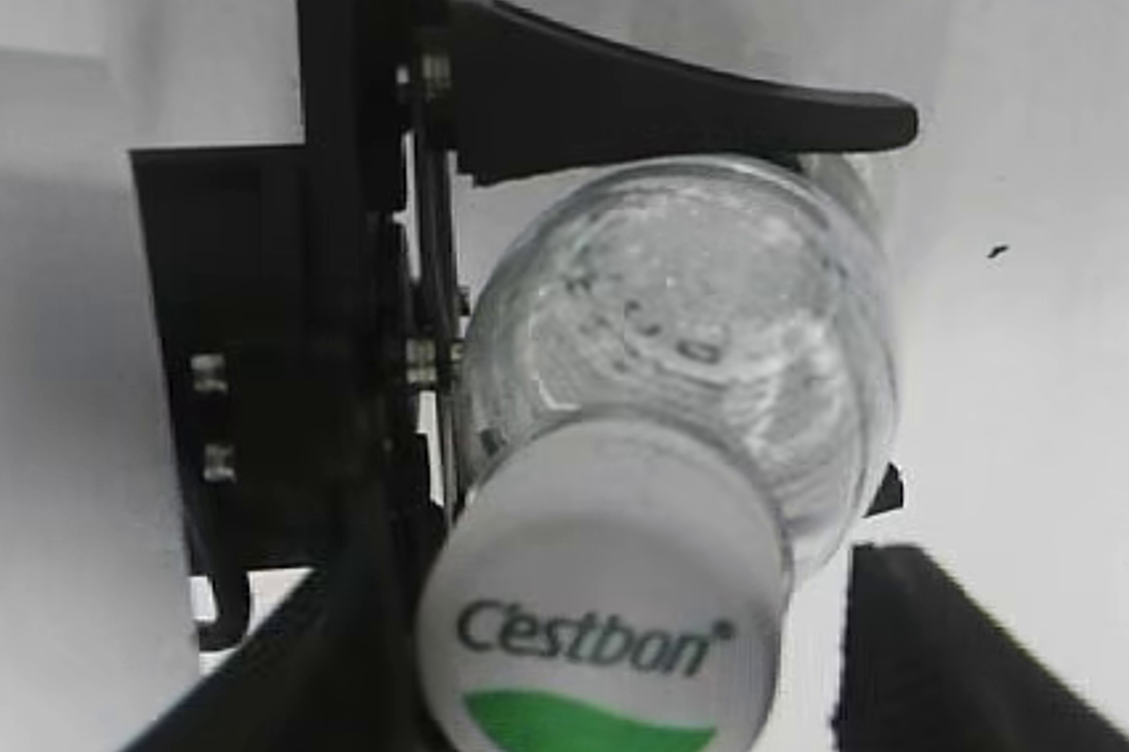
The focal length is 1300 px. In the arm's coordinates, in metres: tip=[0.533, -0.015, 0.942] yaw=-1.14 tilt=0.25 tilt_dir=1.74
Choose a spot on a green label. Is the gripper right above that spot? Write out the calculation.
Green label: at (561, 740)
Going straight down, the gripper lands at: (618, 647)
Offset right in the image ≈ -0.003 m
Offset up in the image ≈ -0.003 m
Image right, in the arm's axes = (cos(yaw), sin(yaw)) = (cos(-1.14), sin(-1.14)) = (0.418, -0.909)
Image up, in the arm's axes = (-sin(yaw), cos(yaw)) = (0.909, 0.418)
Move = offset right · image right + offset up · image up = -0.003 · (0.418, -0.909) + (-0.003) · (0.909, 0.418) = (-0.004, 0.001) m
Goal = tip + move = (0.533, -0.015) + (-0.004, 0.001) = (0.529, -0.014) m
Distance to move = √((-0.004)² + 0.001²) = 0.004 m
Lined up (within 0.02 m)? 0.004 < 0.02, so yes
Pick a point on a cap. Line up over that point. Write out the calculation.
Cap: at (609, 583)
Going straight down, the gripper lands at: (618, 647)
Offset right in the image ≈ 0.001 m
Offset up in the image ≈ 0.012 m
Image right, in the arm's axes = (cos(yaw), sin(yaw)) = (cos(-1.14), sin(-1.14)) = (0.418, -0.909)
Image up, in the arm's axes = (-sin(yaw), cos(yaw)) = (0.909, 0.418)
Move = offset right · image right + offset up · image up = 0.001 · (0.418, -0.909) + 0.012 · (0.909, 0.418) = (0.011, 0.004) m
Goal = tip + move = (0.533, -0.015) + (0.011, 0.004) = (0.544, -0.011) m
Distance to move = √(0.011² + 0.004²) = 0.012 m
Lined up before moving (within 0.02 m)? 0.012 < 0.02, so yes
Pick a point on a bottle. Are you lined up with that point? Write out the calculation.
Bottle: at (681, 376)
Going straight down, the gripper lands at: (618, 647)
Offset right in the image ≈ -0.003 m
Offset up in the image ≈ 0.009 m
Image right, in the arm's axes = (cos(yaw), sin(yaw)) = (cos(-1.14), sin(-1.14)) = (0.418, -0.909)
Image up, in the arm's axes = (-sin(yaw), cos(yaw)) = (0.909, 0.418)
Move = offset right · image right + offset up · image up = -0.003 · (0.418, -0.909) + 0.009 · (0.909, 0.418) = (0.007, 0.006) m
Goal = tip + move = (0.533, -0.015) + (0.007, 0.006) = (0.540, -0.009) m
Distance to move = √(0.007² + 0.006²) = 0.009 m
Lined up (within 0.02 m)? 0.009 < 0.02, so yes
